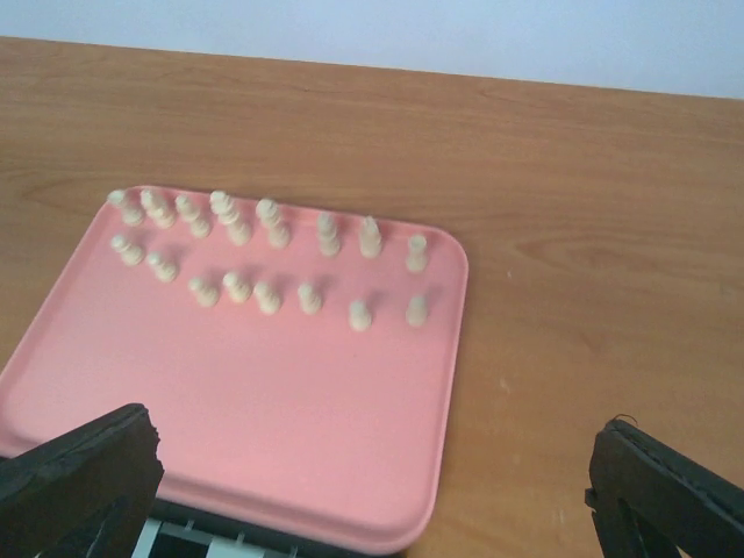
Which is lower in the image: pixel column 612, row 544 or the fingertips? pixel column 612, row 544
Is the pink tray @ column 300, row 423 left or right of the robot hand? left
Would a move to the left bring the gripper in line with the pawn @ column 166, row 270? yes
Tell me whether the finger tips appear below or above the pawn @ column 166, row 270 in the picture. below
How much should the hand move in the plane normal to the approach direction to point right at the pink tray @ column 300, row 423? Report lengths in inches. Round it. 2 inches to the left, then 6 inches down
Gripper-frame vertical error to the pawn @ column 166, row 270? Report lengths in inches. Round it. 3 inches down
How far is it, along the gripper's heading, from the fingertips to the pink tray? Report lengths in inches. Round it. roughly 6 inches
